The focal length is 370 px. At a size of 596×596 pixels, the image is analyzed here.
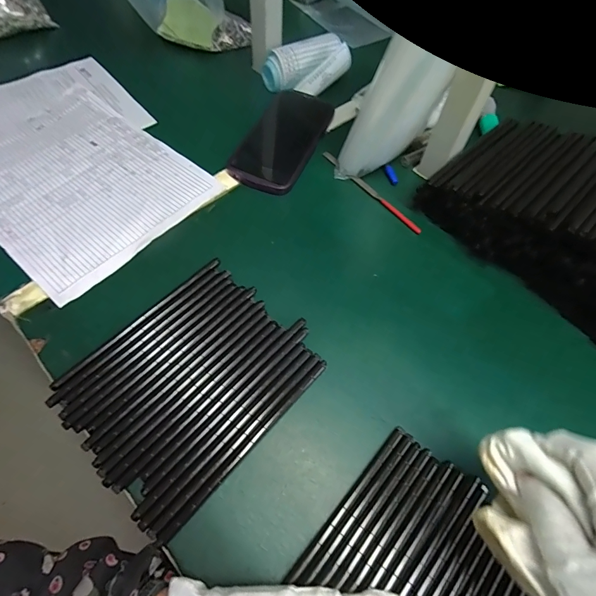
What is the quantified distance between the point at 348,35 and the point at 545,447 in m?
0.735

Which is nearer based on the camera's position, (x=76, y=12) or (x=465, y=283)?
(x=465, y=283)

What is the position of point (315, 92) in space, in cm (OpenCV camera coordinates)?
(2.4, -28.2, 50.7)

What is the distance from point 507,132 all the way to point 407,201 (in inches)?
5.72

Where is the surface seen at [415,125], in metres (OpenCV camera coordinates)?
(0.128, -0.187, 0.403)

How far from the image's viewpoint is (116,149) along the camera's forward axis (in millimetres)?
454

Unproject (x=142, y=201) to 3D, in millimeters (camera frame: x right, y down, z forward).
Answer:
(-170, -106, 406)

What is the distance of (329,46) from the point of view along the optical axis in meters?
0.504

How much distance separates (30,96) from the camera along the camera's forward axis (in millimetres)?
520

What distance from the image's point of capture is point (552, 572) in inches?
7.01

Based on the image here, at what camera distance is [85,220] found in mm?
392

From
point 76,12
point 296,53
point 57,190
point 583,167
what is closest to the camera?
point 583,167

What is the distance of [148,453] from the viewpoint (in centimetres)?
27.2

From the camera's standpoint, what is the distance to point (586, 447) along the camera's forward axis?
18.9 cm

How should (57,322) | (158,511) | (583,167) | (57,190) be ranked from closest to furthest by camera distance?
(158,511) → (57,322) → (583,167) → (57,190)

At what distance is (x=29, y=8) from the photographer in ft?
1.932

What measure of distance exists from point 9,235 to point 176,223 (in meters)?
0.165

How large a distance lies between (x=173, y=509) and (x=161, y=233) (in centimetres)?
25.5

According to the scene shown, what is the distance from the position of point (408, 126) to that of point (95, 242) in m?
0.344

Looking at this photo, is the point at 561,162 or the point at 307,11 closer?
the point at 561,162

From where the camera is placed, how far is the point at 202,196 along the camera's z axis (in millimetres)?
408

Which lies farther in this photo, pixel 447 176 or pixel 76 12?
pixel 76 12

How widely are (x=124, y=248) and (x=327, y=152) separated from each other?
0.865ft
